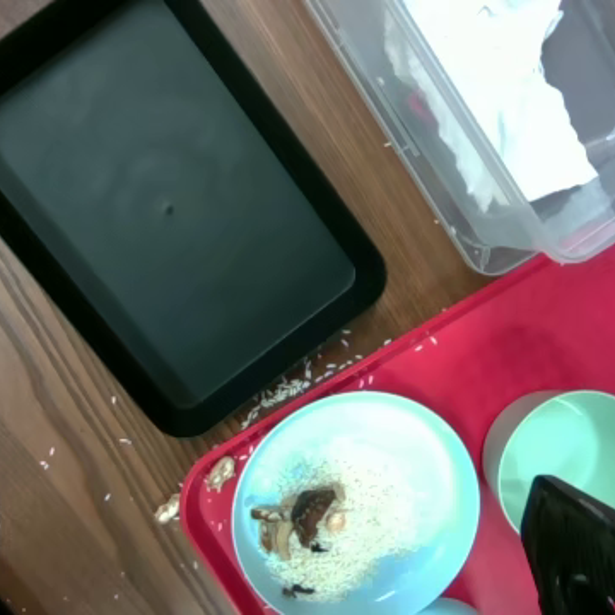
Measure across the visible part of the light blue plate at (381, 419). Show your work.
Real size: about 18.7 cm
Opposite edges: (233, 503), (479, 503)
Size in pixels = 479 - 233 = 246 px
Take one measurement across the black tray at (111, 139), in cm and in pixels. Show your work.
Real size: about 20.8 cm
Opposite edges: (39, 283), (272, 107)
Size in pixels = sqrt((272 - 39)^2 + (283 - 107)^2) = 292 px
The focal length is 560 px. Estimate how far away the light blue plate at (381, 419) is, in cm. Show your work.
Distance = focal length * real size / size in pixels = 560 * 18.7 / 246 = 42.6 cm
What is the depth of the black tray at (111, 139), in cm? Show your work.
Distance = focal length * real size / size in pixels = 560 * 20.8 / 292 = 39.9 cm
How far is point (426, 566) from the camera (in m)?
0.432
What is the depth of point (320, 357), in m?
0.417
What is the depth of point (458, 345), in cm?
42.4
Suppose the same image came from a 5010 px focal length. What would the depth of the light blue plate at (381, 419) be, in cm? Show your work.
Distance = focal length * real size / size in pixels = 5010 * 18.7 / 246 = 380.8 cm
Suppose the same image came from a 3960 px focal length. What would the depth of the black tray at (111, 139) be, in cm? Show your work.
Distance = focal length * real size / size in pixels = 3960 * 20.8 / 292 = 282.1 cm
